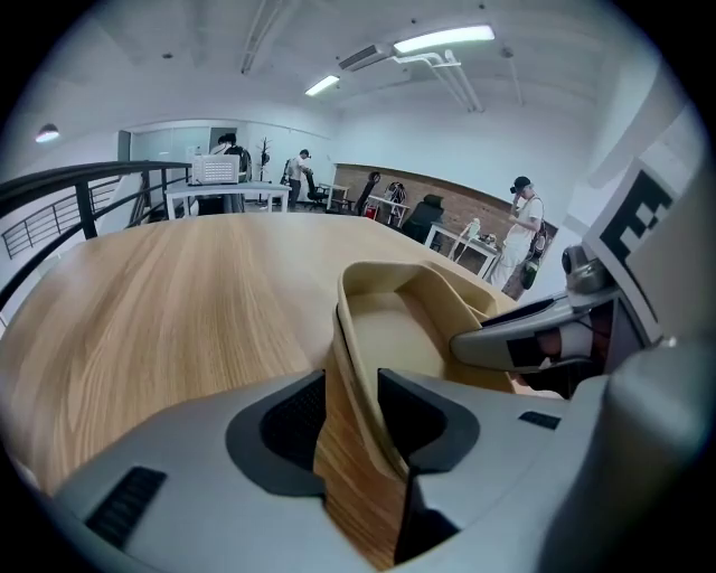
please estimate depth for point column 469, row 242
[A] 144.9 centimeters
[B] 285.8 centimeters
[A] 144.9 centimeters
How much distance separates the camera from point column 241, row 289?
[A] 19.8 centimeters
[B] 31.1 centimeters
[A] 19.8 centimeters
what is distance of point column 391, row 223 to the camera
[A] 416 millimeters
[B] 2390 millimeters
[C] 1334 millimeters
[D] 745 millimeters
[B] 2390 millimeters
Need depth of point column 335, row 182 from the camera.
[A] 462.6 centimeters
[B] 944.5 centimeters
[A] 462.6 centimeters
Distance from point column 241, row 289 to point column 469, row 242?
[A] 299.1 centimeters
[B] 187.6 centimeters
[B] 187.6 centimeters
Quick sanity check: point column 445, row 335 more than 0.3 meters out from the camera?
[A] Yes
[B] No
[B] No
